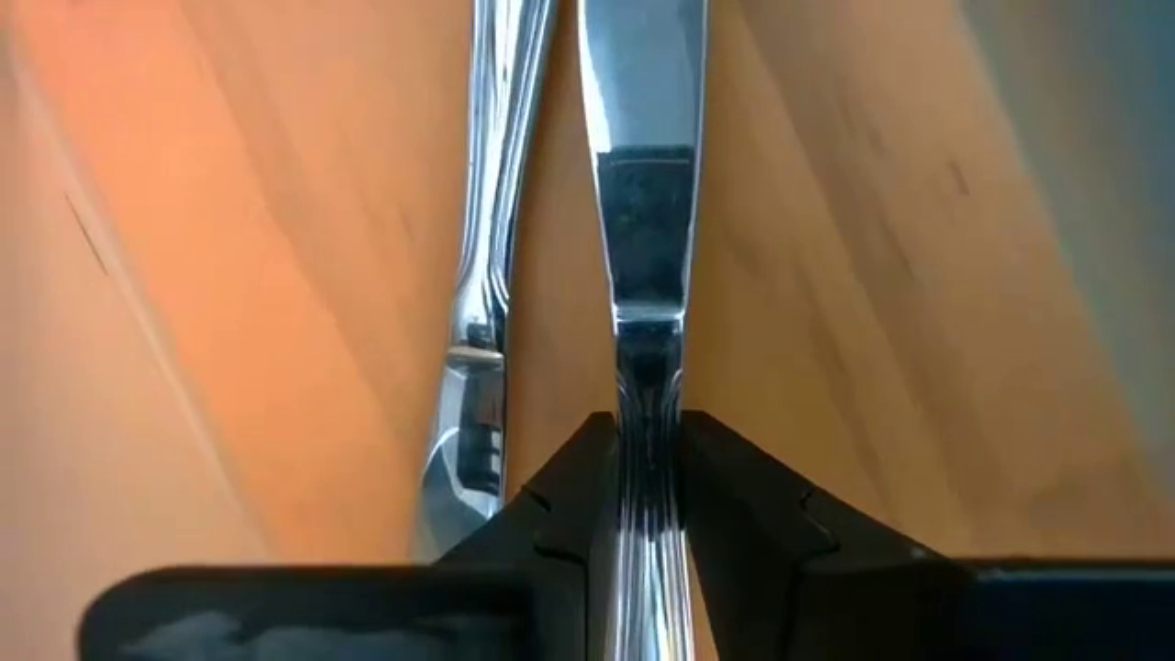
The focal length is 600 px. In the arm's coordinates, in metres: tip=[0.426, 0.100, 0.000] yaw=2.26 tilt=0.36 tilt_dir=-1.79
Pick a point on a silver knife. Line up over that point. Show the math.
Silver knife: pixel (641, 397)
Where the gripper would land: (655, 435)
Gap right in the picture ≈ -0.002 m
Gap up in the picture ≈ 0.008 m
Picture right, in the arm's axes = (cos(yaw), sin(yaw)) = (cos(2.26), sin(2.26)) = (-0.636, 0.772)
Picture up, in the arm's axes = (-sin(yaw), cos(yaw)) = (-0.772, -0.636)
Move = gap right × picture right + gap up × picture up = -0.002 × (-0.636, 0.772) + 0.008 × (-0.772, -0.636) = (-0.005, -0.007) m
Goal = tip + move = (0.426, 0.100) + (-0.005, -0.007) = (0.421, 0.093) m
Length of the move = √((-0.005)² + (-0.007)²) = 0.009 m
Lined up to begin with (within 0.02 m)? 0.009 < 0.02, so yes
